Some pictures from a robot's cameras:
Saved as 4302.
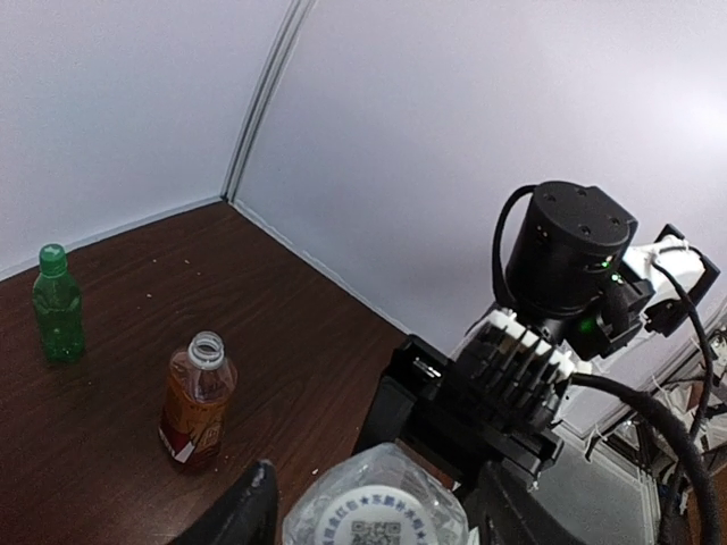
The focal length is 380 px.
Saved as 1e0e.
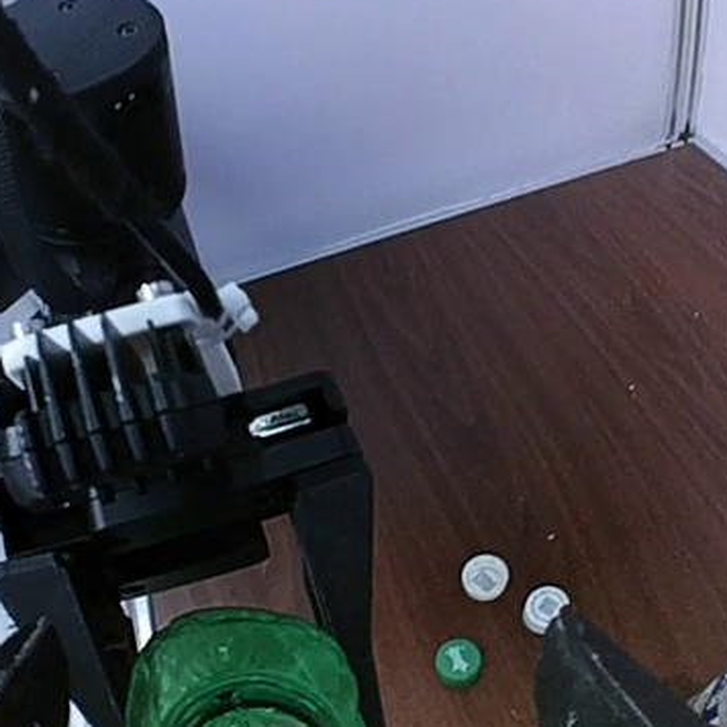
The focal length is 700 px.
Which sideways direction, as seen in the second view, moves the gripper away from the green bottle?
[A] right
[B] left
A
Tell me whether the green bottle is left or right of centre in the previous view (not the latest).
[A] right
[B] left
B
